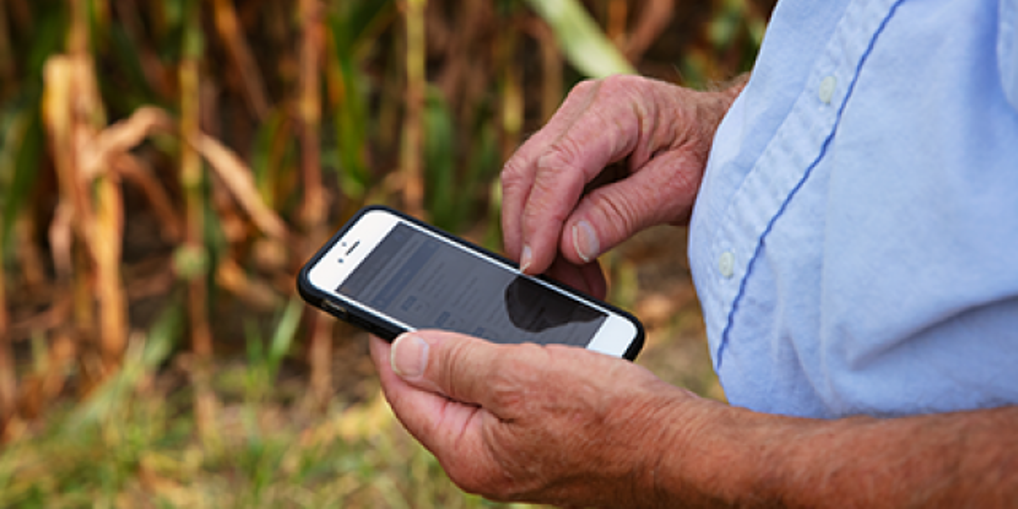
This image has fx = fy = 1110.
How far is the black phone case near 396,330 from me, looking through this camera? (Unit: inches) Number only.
16.8
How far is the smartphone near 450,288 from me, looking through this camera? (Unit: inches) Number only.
17.4
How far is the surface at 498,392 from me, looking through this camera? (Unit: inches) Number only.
14.9
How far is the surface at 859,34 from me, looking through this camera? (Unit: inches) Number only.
13.0
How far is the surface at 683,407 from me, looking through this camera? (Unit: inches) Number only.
13.8
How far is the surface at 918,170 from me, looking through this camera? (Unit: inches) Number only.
12.3
